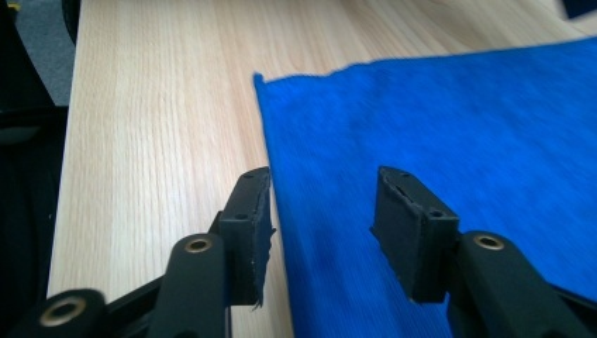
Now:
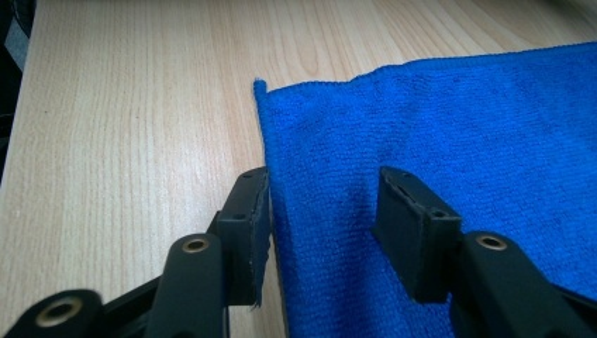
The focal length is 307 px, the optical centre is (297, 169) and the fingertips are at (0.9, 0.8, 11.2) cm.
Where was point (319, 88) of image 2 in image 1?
[304, 81]
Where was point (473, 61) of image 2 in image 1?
[425, 62]
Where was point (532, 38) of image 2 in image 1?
[472, 45]
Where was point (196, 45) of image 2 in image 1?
[207, 47]
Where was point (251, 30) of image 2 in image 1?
[251, 36]
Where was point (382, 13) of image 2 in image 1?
[354, 24]
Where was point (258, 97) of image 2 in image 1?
[257, 88]
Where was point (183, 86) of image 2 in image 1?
[199, 77]
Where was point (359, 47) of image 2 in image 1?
[336, 49]
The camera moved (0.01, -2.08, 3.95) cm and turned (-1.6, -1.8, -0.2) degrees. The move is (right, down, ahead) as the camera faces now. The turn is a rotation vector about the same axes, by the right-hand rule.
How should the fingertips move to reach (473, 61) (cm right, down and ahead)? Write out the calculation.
Same point in image 1: (425, 62)
Lens distortion: small
With the camera's turn undone = (425, 62) rotated by (1.6, 1.8, 0.2) degrees = (438, 51)
Parallax in x = 438 - 473 = -35 px
Pixels from centre = 438 - 297 = 141 px
Depth = (focal length · move right - pixels from centre · move ahead) / parallax = (307 · 0.01 - 141 · 3.95) / (-35) = (3.07 - 556.95) / (-35) = -553.88 / (-35) = 15.8 cm
Right of the camera ≈ 9.2 cm
Down from the camera ≈ -5.7 cm
From the fingertips = (right, down, depth) - fingertips = (9.2, -5.7, 15.8) - (0.9, 0.8, 11.2) = (8.3, -6.5, 4.6) cm
Is that point where the fingertips would close? no
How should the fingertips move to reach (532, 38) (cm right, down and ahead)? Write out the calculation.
Same point in image 1: (472, 45)
Lens distortion: small
With the camera's turn undone = (472, 45) rotated by (1.6, 1.8, 0.2) degrees = (488, 33)
Parallax in x = 488 - 532 = -44 px
Pixels from centre = 488 - 297 = 191 px
Depth = (focal length · move right - pixels from centre · move ahead) / parallax = (307 · 0.01 - 191 · 3.95) / (-44) = (3.07 - 754.45) / (-44) = -751.38 / (-44) = 17.1 cm
Right of the camera ≈ 13.3 cm
Down from the camera ≈ -7.4 cm
From the fingertips = (right, down, depth) - fingertips = (13.3, -7.4, 17.1) - (0.9, 0.8, 11.2) = (12.4, -8.2, 5.9) cm
Is that point where the fingertips would close? no
